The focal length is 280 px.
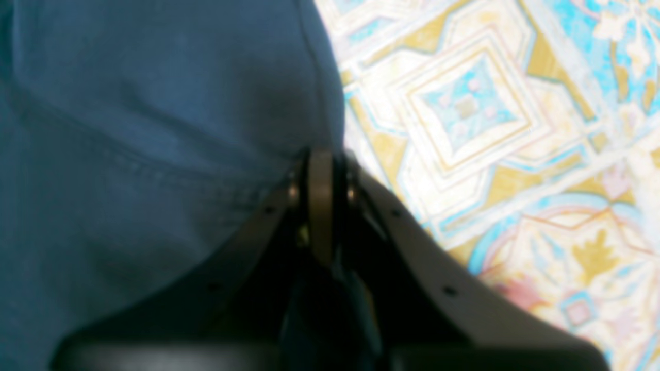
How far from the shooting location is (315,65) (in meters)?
0.12

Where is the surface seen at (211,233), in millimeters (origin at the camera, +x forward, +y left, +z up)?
(121, 50, -20)

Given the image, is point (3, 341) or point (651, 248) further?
point (3, 341)

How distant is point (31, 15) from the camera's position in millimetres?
137

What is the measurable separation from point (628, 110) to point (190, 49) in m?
0.19

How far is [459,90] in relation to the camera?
0.398ft

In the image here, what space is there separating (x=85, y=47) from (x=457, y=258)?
0.20 m

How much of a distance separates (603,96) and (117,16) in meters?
0.22

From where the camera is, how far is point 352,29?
129 millimetres

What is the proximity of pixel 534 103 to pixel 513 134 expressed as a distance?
15 millimetres

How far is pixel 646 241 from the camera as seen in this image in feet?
0.35

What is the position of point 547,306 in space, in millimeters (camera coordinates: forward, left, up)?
(111, -86, -48)

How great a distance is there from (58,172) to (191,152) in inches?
2.69

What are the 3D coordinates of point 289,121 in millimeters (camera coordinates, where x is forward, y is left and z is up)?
(120, 17, 27)

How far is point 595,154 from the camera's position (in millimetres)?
112

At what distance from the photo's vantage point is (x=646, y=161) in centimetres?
10.9

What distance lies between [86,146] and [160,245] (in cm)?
5.9

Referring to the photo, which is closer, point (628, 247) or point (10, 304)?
point (628, 247)

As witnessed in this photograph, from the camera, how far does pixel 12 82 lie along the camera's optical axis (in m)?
0.13

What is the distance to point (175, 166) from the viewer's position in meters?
0.12
